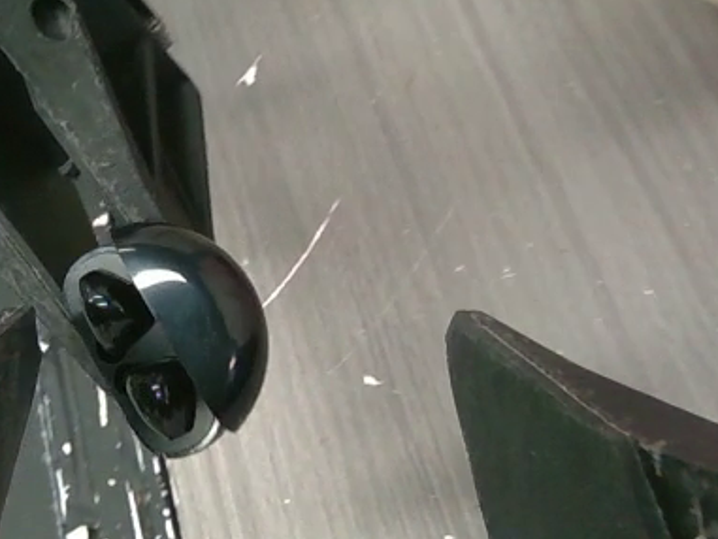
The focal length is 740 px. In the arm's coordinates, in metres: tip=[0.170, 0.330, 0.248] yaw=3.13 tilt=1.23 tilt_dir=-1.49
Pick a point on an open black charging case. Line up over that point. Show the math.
Open black charging case: pixel (189, 311)
Going straight down, the gripper lands at: (241, 323)
Offset right in the image: about -0.006 m
Offset up in the image: about 0.000 m
Image right, in the arm's axes = (cos(yaw), sin(yaw)) = (cos(3.13), sin(3.13)) = (-1.000, 0.012)
Image up, in the arm's axes = (-sin(yaw), cos(yaw)) = (-0.012, -1.000)
Move = offset right * image right + offset up * image up = -0.006 * (-1.000, 0.012) + 0.000 * (-0.012, -1.000) = (0.006, 0.000) m
New position = tip + move = (0.170, 0.330) + (0.006, 0.000) = (0.176, 0.330) m
Length of the move = sqrt(0.006^2 + 0.000^2) = 0.006 m
Lined up before moving (within 0.02 m)? 0.006 < 0.02, so yes
